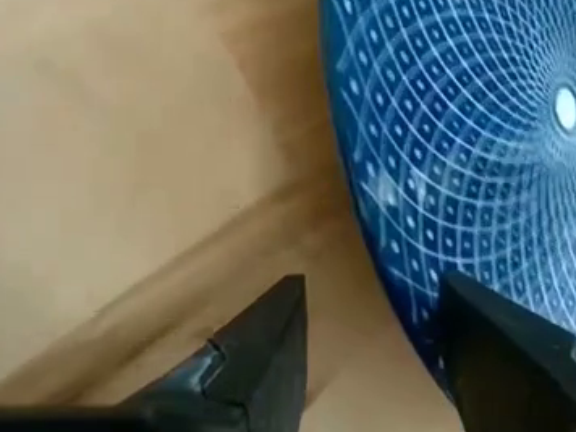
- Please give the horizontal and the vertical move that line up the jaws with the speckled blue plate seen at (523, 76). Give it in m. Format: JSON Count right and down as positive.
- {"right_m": 0.048, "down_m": -0.040}
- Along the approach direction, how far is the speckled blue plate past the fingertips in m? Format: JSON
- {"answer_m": 0.054}
